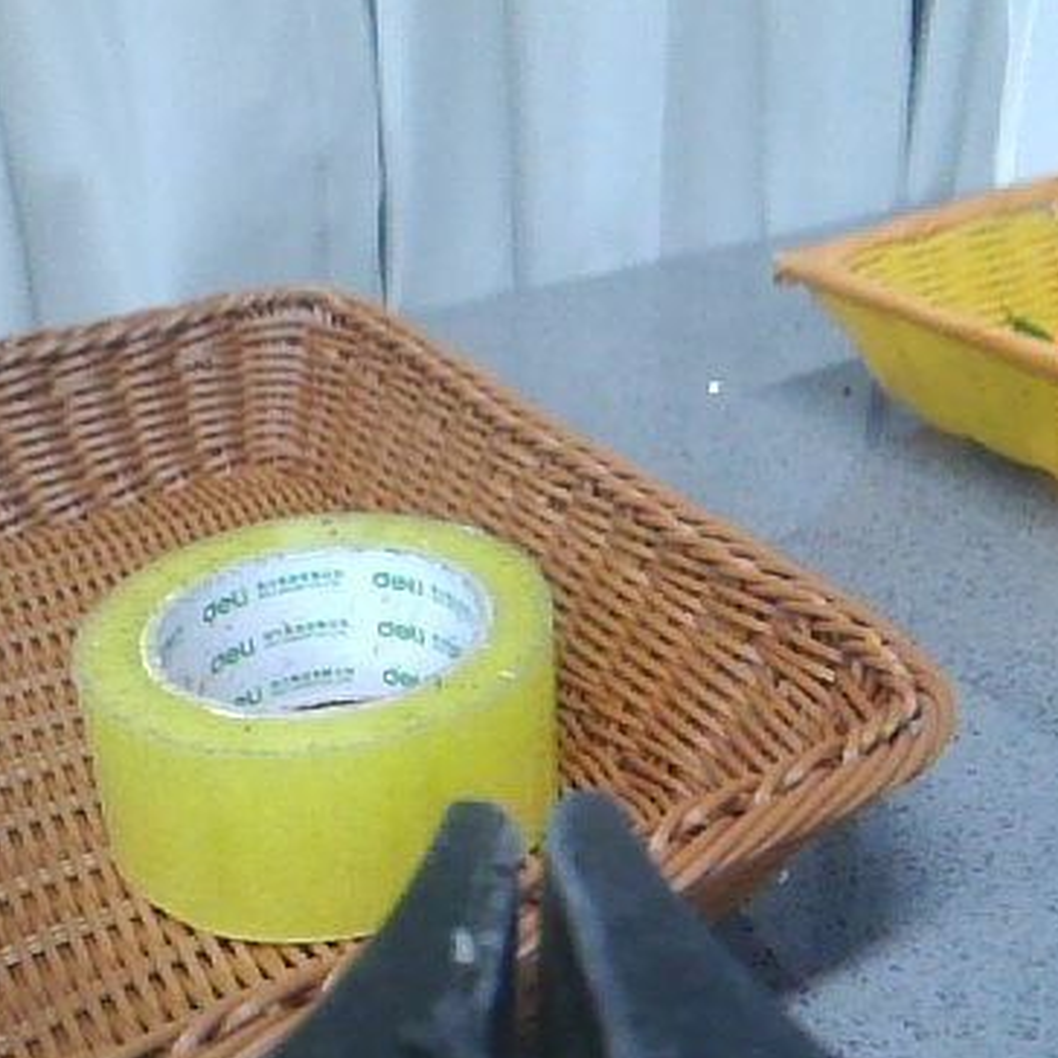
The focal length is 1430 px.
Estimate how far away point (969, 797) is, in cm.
37.0
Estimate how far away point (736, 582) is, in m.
0.34
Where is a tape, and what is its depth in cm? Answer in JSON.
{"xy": [297, 684], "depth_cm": 37.0}
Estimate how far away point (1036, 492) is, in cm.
51.4
